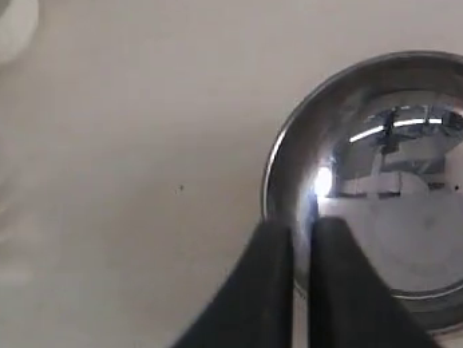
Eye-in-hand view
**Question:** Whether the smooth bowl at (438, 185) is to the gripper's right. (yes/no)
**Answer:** yes

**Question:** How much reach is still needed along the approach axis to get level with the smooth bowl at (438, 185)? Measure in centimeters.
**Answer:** ~19.8 cm

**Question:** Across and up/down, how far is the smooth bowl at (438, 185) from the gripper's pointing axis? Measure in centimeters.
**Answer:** right: 7.3 cm, down: 9.2 cm

